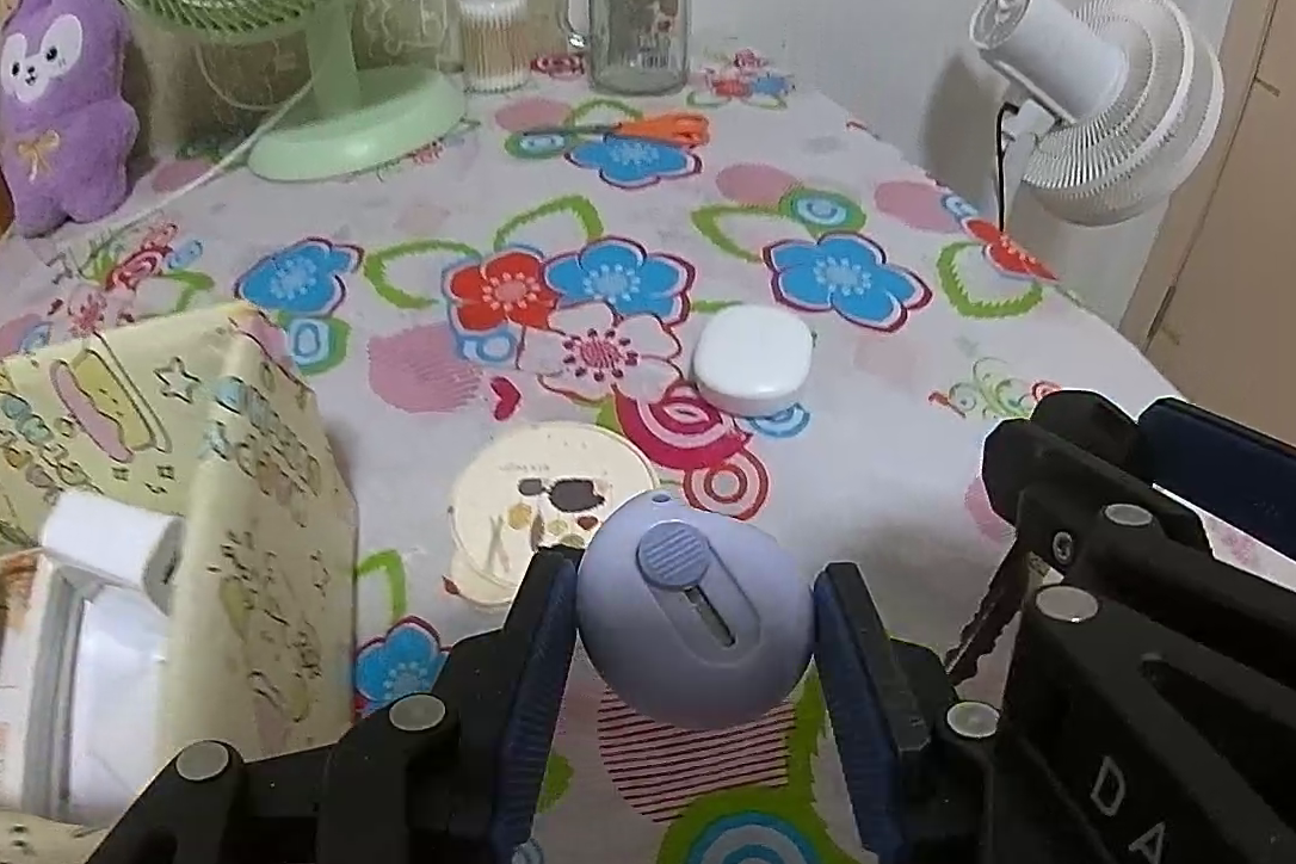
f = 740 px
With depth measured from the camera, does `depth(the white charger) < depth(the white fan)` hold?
yes
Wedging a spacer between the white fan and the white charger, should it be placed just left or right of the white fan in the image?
left
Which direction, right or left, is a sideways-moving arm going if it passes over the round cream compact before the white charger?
left
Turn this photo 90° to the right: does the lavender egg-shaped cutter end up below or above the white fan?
above
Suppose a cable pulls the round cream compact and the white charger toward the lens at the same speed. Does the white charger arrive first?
yes
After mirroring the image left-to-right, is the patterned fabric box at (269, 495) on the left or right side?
right
